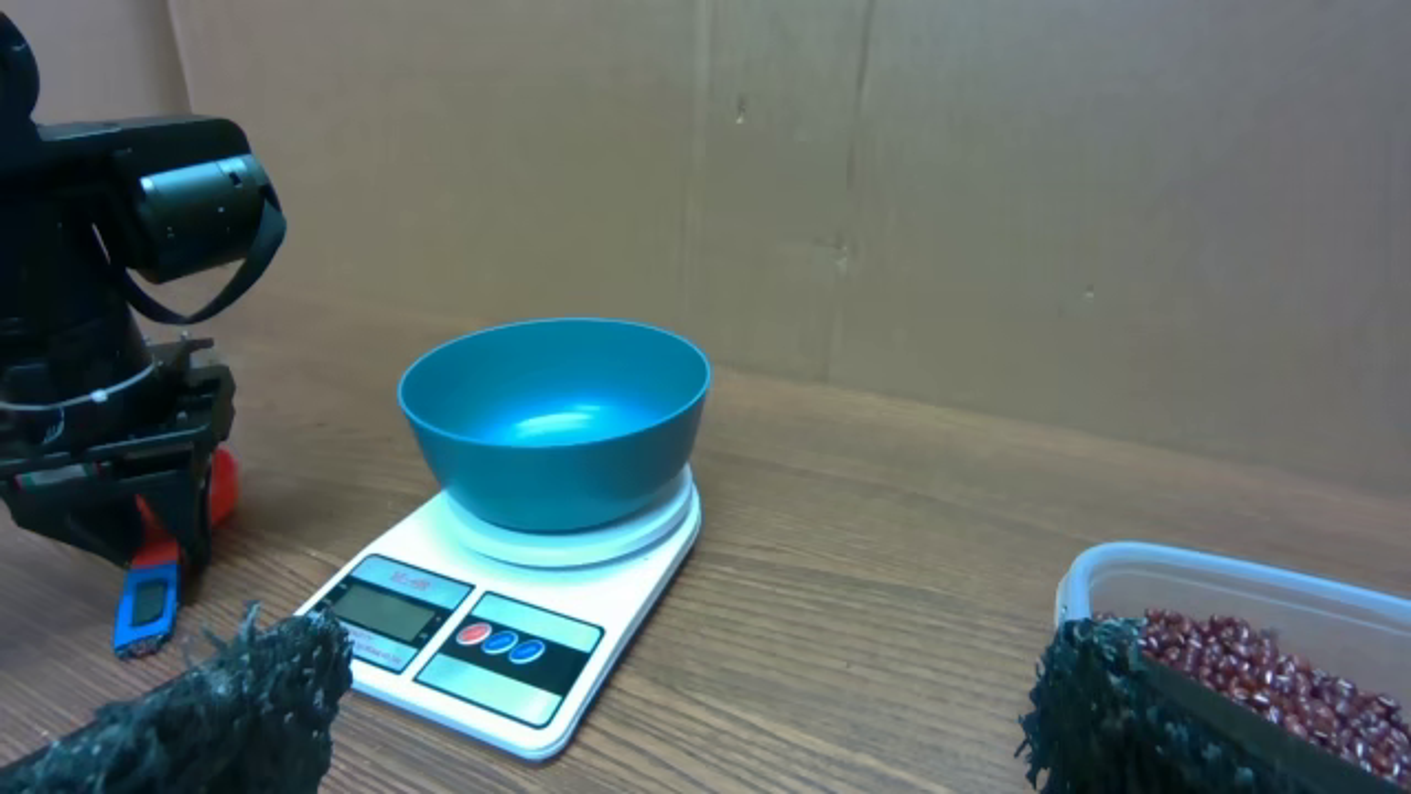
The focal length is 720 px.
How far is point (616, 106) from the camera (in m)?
0.636
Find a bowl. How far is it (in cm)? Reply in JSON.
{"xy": [552, 404], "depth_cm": 47.3}
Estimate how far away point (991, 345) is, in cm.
58.6
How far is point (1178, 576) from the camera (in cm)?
30.7
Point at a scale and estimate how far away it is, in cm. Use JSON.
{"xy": [492, 614], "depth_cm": 34.1}
